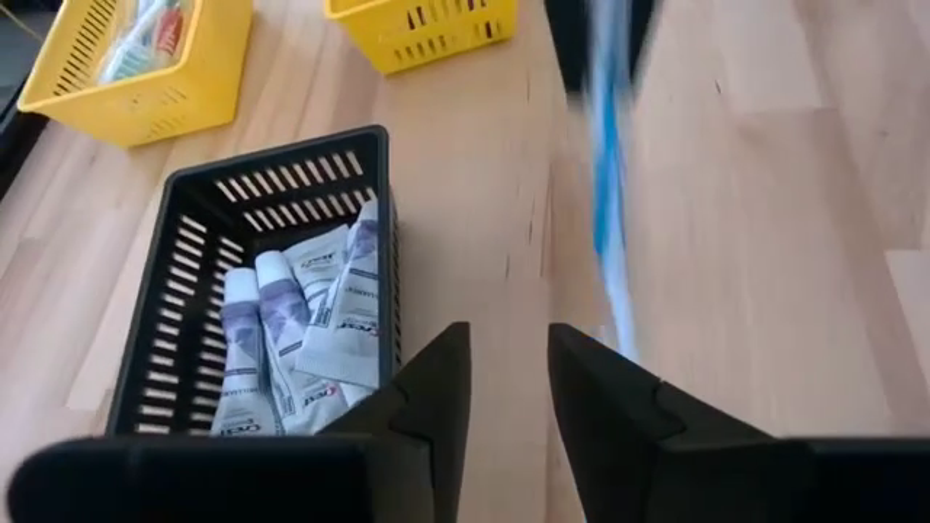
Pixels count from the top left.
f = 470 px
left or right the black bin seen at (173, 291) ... left
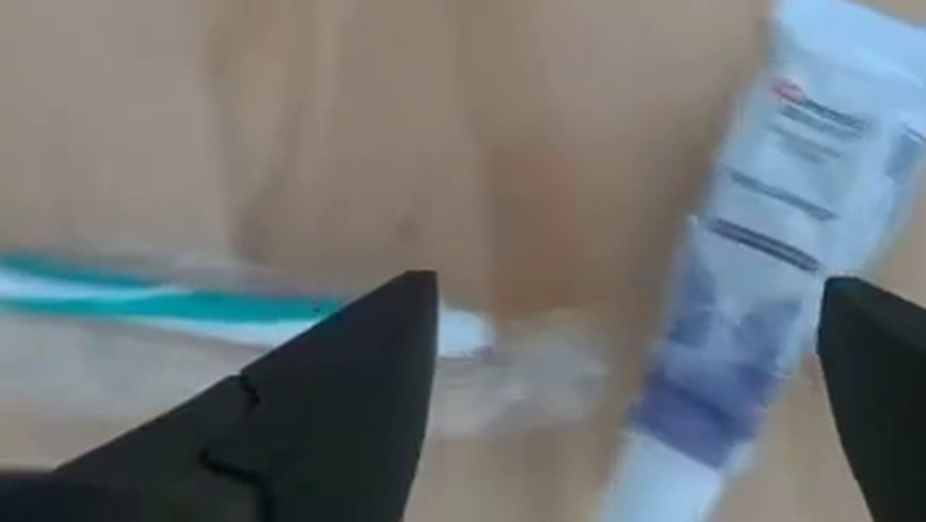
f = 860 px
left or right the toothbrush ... left
